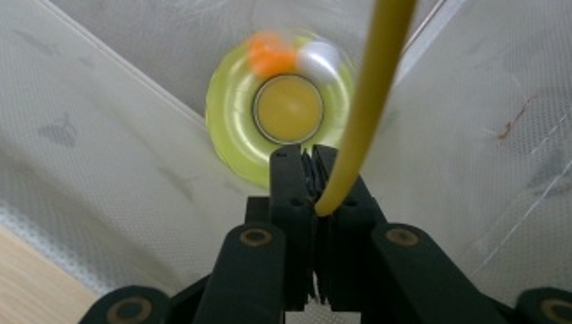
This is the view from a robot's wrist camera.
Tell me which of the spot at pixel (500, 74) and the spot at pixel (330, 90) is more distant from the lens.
the spot at pixel (330, 90)
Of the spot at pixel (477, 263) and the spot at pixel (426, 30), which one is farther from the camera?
the spot at pixel (426, 30)
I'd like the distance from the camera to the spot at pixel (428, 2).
239mm
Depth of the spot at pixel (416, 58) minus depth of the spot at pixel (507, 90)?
109mm
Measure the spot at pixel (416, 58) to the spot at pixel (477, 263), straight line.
172mm
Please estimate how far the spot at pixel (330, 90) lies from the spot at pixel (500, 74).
75mm
